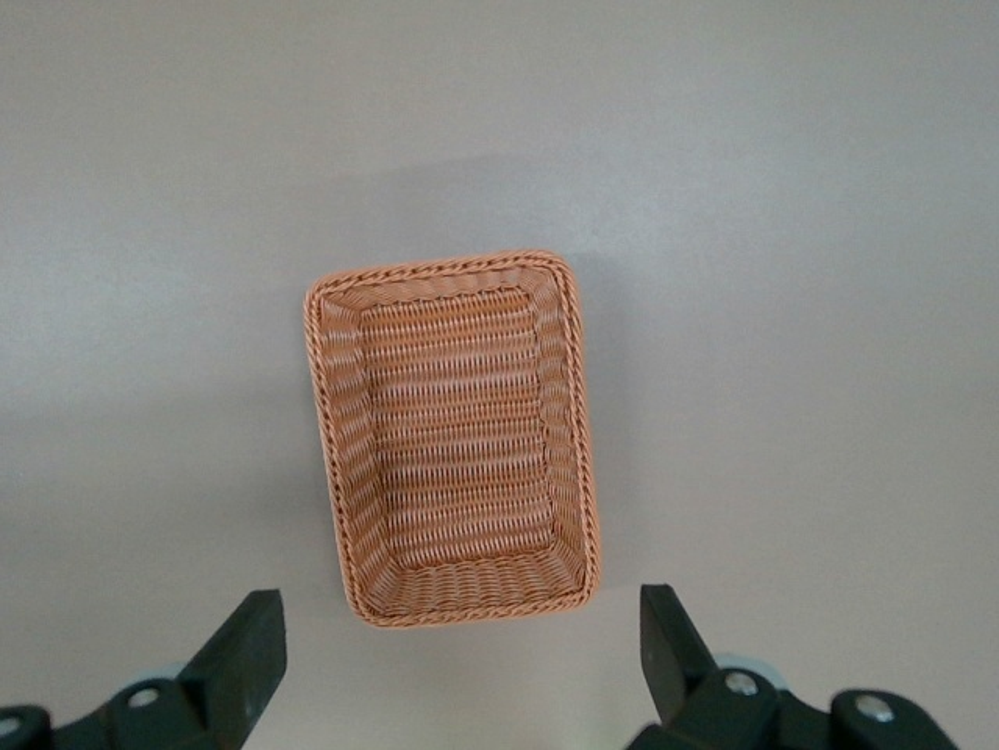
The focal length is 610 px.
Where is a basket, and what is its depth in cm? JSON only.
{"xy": [445, 363], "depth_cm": 59.7}
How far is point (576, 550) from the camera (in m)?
0.595
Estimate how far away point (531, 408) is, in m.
0.603
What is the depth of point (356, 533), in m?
0.582
